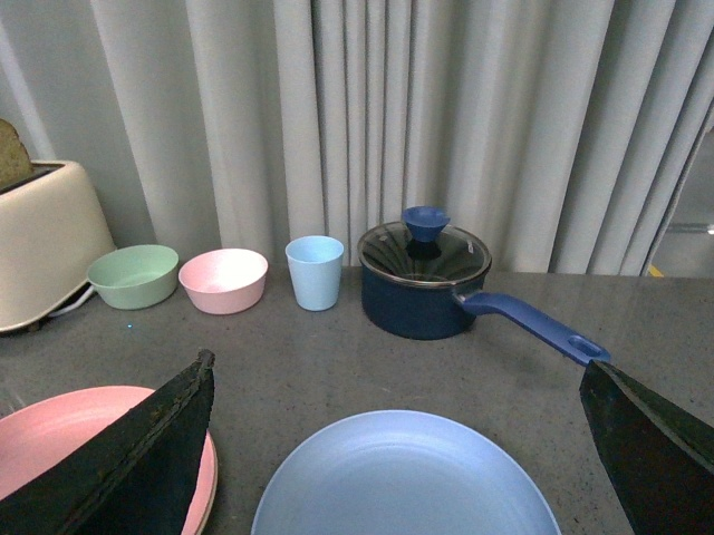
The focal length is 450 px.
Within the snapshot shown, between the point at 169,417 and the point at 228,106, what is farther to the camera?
the point at 228,106

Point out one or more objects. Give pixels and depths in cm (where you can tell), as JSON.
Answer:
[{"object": "pink plate", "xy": [67, 445]}, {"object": "light blue plate", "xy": [407, 478], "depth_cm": 37.7}]

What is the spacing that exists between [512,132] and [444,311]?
28.4cm

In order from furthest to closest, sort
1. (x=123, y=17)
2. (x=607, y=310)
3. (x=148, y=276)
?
(x=148, y=276)
(x=607, y=310)
(x=123, y=17)

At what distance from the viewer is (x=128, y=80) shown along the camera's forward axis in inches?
22.32

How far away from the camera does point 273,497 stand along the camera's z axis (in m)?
0.34

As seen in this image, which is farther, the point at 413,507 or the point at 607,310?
the point at 607,310

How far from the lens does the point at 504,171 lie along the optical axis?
0.65m

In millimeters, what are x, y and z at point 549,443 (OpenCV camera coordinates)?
(183, 162, 420)

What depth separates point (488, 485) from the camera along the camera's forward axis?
36.5 cm

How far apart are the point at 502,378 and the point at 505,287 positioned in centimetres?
21.9

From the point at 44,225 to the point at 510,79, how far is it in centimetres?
62.9

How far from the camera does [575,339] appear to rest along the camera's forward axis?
15.55 inches

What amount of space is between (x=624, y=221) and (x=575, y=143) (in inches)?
6.28

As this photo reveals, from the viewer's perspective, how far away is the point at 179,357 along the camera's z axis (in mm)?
524

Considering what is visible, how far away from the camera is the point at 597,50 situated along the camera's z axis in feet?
1.70

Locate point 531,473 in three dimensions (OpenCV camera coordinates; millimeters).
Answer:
(155, 178, 392)

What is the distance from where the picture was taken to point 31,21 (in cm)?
55.6
